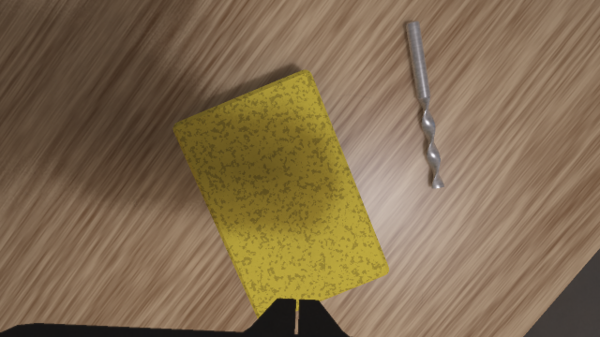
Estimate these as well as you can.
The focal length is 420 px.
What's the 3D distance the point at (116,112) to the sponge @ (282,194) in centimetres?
10.3 cm
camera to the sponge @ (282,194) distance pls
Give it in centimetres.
20.9 cm
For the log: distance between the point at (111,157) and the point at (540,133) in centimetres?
24.1 cm
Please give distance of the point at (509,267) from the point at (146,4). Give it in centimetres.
25.2 cm
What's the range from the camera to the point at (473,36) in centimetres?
22.8 cm
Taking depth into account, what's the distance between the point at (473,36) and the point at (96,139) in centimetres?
21.5 cm
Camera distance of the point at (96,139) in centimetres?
23.0 cm
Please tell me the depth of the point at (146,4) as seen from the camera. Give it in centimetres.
22.2 cm
